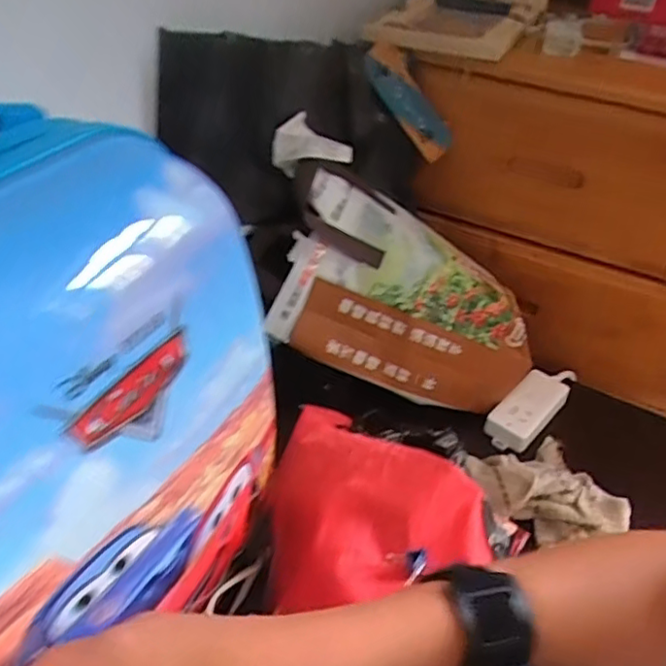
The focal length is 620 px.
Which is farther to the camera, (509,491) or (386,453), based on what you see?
(509,491)

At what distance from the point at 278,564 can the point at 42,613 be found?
0.271 m

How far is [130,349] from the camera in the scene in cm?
30.9

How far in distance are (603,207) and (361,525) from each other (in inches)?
20.95

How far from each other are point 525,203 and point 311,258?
0.317 metres

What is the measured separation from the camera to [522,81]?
2.618 ft

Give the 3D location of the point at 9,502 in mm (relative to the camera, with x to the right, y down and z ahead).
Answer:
(-137, 72, 263)

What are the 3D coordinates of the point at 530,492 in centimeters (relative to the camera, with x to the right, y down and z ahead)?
(21.3, 17.3, 67.0)

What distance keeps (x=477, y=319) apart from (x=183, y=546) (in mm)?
465

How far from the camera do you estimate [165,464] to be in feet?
1.182

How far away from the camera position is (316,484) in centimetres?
56.4

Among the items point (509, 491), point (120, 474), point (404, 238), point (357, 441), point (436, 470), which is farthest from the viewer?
point (404, 238)

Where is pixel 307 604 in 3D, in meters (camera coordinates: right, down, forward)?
(-0.021, 0.217, 0.495)

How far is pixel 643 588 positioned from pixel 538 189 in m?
0.611

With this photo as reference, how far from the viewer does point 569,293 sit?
2.792ft

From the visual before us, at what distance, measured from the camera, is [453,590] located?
286mm

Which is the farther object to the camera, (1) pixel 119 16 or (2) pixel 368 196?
(2) pixel 368 196

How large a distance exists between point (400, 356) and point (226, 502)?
0.339 meters

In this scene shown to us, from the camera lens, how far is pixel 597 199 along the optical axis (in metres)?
0.778

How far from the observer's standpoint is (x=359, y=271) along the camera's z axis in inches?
28.83

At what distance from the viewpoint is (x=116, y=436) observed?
0.315 metres

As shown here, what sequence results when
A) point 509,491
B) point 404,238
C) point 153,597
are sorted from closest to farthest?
point 153,597, point 509,491, point 404,238

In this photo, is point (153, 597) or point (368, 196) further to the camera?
point (368, 196)
